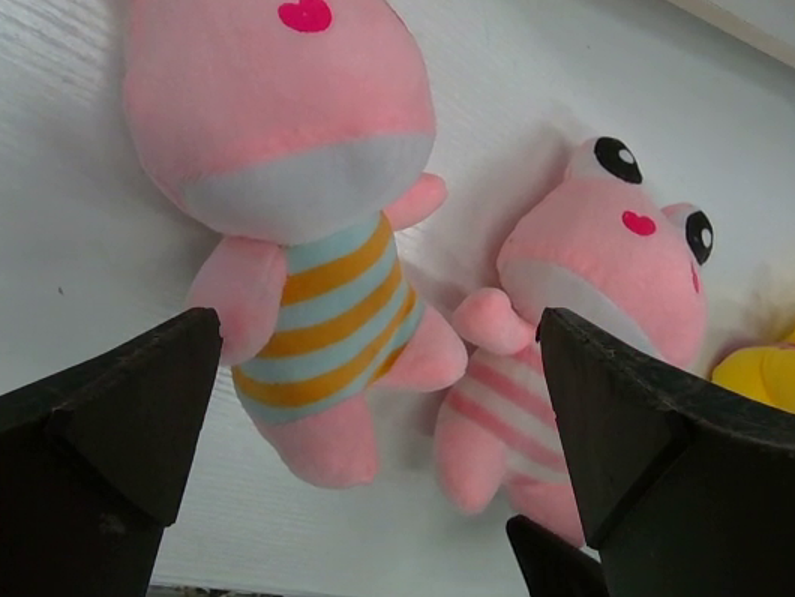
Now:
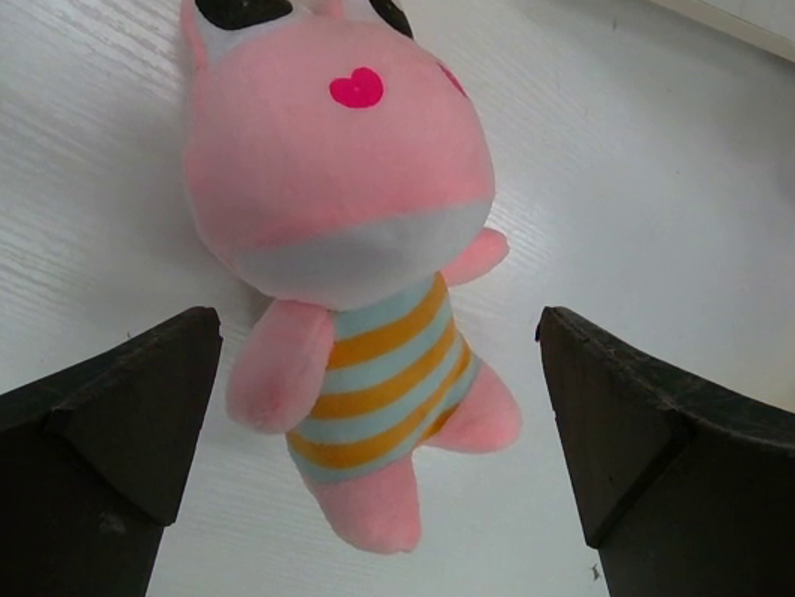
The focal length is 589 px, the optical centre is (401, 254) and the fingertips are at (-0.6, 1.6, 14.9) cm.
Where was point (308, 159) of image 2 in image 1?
[259, 82]
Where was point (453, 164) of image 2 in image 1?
[402, 92]
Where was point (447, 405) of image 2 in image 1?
[397, 344]
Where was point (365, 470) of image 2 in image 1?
[321, 406]
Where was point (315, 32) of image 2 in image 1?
out of view
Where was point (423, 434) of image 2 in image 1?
[375, 371]
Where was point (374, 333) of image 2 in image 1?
[326, 267]
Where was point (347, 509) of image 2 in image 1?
[304, 446]
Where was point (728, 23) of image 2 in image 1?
out of view
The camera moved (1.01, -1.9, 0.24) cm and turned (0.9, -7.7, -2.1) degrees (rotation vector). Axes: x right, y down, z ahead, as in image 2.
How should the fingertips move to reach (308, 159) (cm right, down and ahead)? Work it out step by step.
Same point in image 1: (259, 82)
Lens distortion: small
Corrected for the turn = (259, 82) rotated by (-0.9, 7.7, 2.1) degrees = (347, 92)
Shift in y = 92 - 159 = -67 px
Pixels from centre = 92 - 254 = -162 px
Depth = (focal length * move down - pixels from centre * move ahead) / shift = (589 * (-1.9) - (-162) * 0.24) / (-67) = (-1119.1 - (-38.88)) / (-67) = -1080.22 / (-67) = 16.1 cm
Right of the camera = (x - centre x) * depth / focal length = (308 - 401) * 16.1 / 589 = -2.5 cm
Down from the camera = (y - centre y) * depth / focal length = (159 - 254) * 16.1 / 589 = -2.6 cm
Offset = (right, down, depth) - fingertips = (-2.5, -2.6, 16.1) - (-0.6, 1.6, 14.9) = (-1.9, -4.2, 1.2) cm
Between the fingers? no
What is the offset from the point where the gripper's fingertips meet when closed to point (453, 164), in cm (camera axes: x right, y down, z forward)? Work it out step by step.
Same point in image 1: (402, 92)
Lens distortion: small
Corrected for the turn = (402, 92) rotated by (-0.9, 7.7, 2.1) degrees = (487, 102)
Shift in y = 102 - 164 = -62 px
Pixels from centre = 102 - 254 = -152 px
Depth = (focal length * move down - pixels from centre * move ahead) / shift = (589 * (-1.9) - (-152) * 0.24) / (-62) = (-1119.1 - (-36.48)) / (-62) = -1082.62 / (-62) = 17.5 cm
Right of the camera = (x - centre x) * depth / focal length = (453 - 401) * 17.5 / 589 = 1.5 cm
Down from the camera = (y - centre y) * depth / focal length = (164 - 254) * 17.5 / 589 = -2.7 cm
Offset = (right, down, depth) - fingertips = (1.5, -2.7, 17.5) - (-0.6, 1.6, 14.9) = (2.1, -4.3, 2.6) cm
Between the fingers? no
